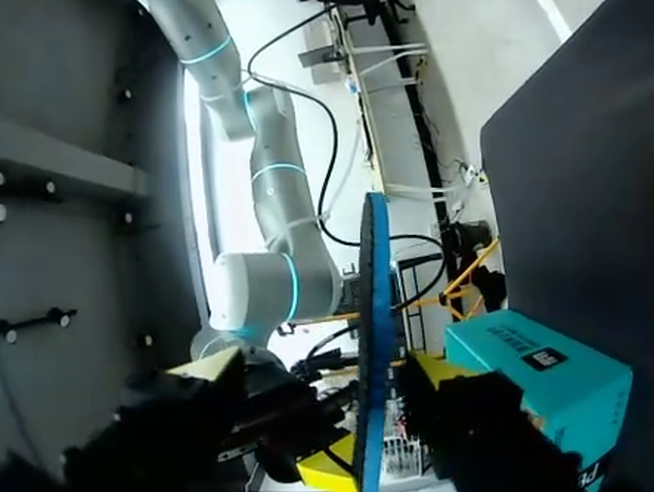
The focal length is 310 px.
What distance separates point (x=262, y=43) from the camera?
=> The camera is 3.16 meters from point (x=262, y=43).
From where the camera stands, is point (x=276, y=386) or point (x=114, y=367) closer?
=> Point (x=276, y=386) is in front.
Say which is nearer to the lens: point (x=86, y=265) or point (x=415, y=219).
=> Point (x=86, y=265) is nearer the lens.
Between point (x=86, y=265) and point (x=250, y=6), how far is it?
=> Around 3.72 meters, point to point.
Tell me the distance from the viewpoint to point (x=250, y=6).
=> Roughly 3.17 meters from the viewpoint.
